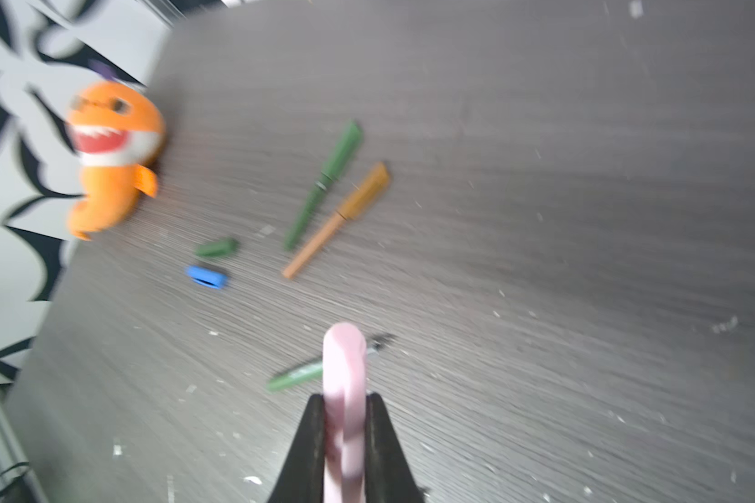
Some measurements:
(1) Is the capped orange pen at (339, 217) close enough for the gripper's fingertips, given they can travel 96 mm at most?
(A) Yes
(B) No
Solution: B
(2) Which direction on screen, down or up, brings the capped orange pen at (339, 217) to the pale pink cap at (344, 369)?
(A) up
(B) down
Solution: B
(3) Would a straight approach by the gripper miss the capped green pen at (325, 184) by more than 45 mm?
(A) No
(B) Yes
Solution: A
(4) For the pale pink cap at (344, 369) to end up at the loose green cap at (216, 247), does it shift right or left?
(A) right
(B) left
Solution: B
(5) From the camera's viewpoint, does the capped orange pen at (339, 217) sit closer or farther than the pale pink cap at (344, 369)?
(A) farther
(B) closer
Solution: A
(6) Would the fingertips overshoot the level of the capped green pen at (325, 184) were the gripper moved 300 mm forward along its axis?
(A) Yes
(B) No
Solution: A
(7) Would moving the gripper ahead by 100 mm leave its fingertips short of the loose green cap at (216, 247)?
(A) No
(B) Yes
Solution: B
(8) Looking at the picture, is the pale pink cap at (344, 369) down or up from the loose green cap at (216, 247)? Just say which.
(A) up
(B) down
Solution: B
